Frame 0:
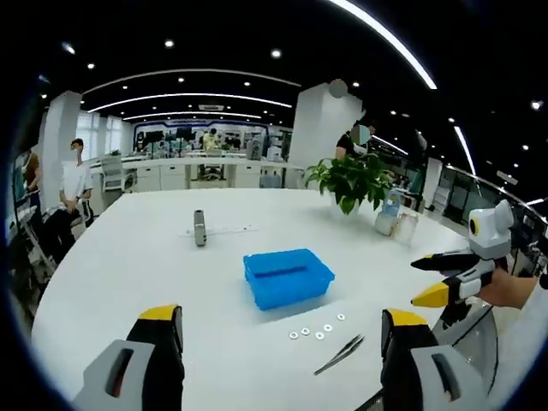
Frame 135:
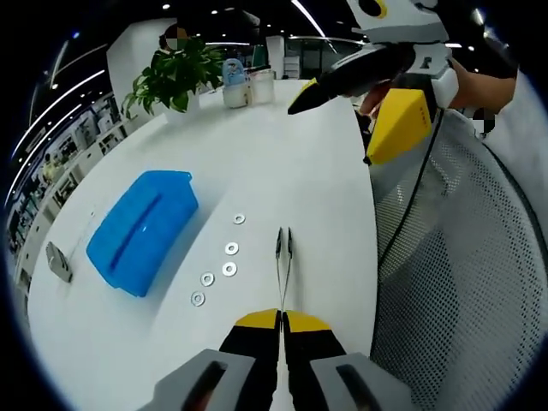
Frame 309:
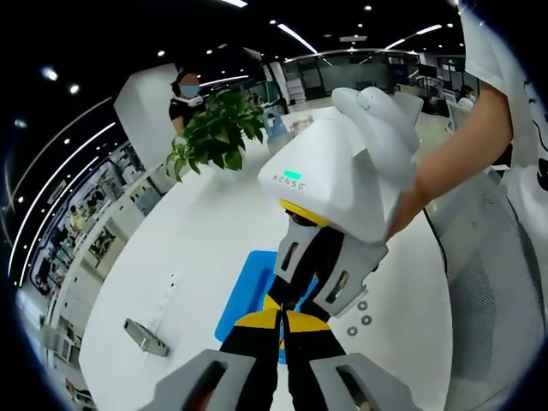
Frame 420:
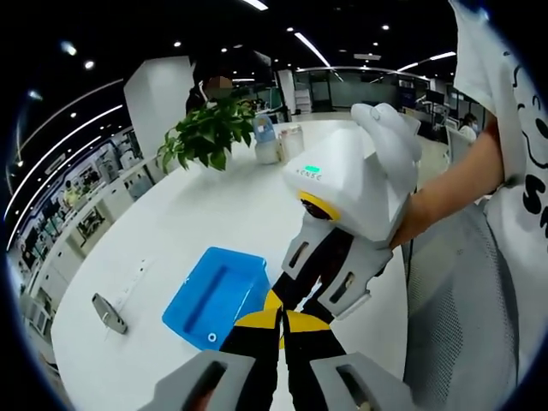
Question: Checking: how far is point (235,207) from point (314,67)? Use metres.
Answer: It's about 5.96 metres.

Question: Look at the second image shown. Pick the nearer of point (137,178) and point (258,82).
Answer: The closer one is point (137,178).

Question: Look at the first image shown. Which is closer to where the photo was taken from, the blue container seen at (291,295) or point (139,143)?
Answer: The blue container seen at (291,295) is closer.

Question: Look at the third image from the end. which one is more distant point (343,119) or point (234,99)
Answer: That's point (234,99).

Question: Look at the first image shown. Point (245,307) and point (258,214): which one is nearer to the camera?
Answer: It looks like point (245,307) is nearer.

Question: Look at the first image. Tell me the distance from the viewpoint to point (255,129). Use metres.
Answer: 4.86 metres, roughly.

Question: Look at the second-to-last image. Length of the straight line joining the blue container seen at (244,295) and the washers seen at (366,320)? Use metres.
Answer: They're about 0.20 metres apart.

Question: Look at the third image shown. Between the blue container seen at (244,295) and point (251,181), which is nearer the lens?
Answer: Closer: the blue container seen at (244,295)

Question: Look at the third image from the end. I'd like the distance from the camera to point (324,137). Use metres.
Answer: Estimated at 0.36 metres.

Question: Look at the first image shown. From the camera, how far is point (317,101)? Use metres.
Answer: I'd estimate 2.63 metres.

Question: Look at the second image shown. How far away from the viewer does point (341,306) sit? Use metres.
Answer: The camera is 0.15 metres from point (341,306).

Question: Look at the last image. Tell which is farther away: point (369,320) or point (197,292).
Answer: Point (197,292), by depth.

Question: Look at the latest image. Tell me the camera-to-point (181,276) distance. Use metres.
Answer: 0.33 metres or so.

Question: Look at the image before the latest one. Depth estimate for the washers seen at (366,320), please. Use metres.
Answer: It's about 0.22 metres away.

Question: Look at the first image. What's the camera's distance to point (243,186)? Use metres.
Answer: 2.69 metres from the camera.

